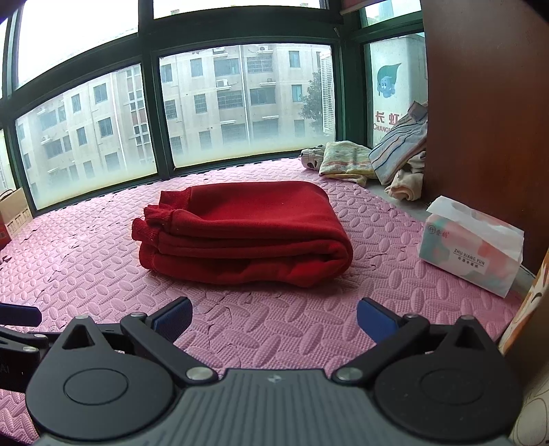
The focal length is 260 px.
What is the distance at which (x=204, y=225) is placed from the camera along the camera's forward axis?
0.253m

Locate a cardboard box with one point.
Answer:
(14,211)

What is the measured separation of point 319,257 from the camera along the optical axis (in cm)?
24.4

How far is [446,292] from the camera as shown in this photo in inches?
8.37

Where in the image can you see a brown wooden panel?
(480, 120)

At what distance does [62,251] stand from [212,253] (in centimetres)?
38.4

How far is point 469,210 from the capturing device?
0.695ft

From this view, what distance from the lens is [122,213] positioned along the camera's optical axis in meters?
0.514

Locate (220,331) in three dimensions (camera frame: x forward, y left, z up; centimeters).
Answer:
(21.3, 4.7, -8.3)

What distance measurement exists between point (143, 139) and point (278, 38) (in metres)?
0.528

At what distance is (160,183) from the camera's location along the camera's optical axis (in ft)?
2.249

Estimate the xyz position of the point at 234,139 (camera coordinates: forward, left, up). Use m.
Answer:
(0.773, 0.127, 0.316)

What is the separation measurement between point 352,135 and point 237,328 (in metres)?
0.785

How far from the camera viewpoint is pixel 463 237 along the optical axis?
0.668 feet

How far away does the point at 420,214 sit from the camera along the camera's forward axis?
1.239ft

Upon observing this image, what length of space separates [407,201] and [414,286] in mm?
254

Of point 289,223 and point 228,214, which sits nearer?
point 289,223

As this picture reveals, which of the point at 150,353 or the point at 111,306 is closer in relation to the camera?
the point at 150,353

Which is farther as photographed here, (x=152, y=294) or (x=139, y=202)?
(x=139, y=202)
